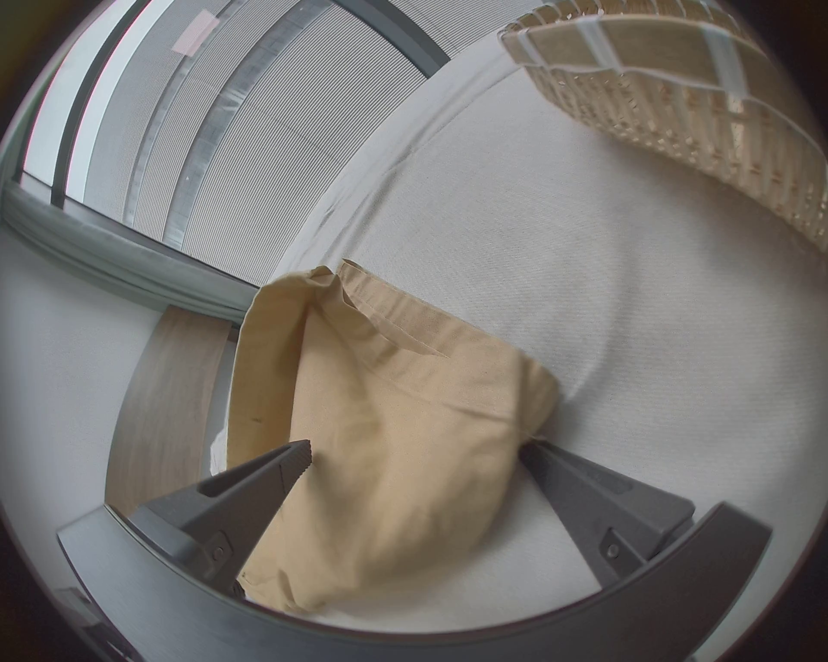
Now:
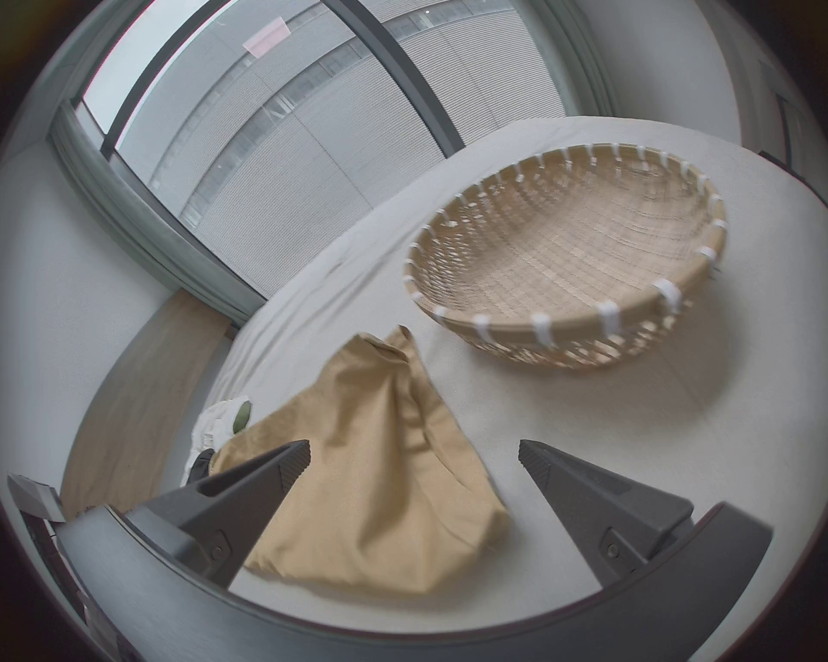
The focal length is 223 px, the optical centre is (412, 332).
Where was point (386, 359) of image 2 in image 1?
moved
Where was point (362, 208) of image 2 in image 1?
[344, 157]
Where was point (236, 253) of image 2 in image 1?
[216, 249]
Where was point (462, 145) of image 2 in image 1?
[446, 61]
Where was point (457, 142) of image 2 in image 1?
[439, 58]
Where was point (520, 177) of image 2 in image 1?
out of view
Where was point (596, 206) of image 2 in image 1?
out of view
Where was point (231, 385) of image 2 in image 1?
hidden
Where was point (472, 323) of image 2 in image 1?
moved
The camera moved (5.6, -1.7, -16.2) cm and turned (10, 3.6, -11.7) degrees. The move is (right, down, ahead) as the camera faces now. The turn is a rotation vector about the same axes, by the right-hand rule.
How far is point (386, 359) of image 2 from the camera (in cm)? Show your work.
In image 1: it moved, so can't triangulate
Depth by eye ≈ 21.0 cm
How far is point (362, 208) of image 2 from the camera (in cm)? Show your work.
In image 1: (344, 157)
Lens distortion: too large to triangulate
Depth by eye ≈ 106.9 cm
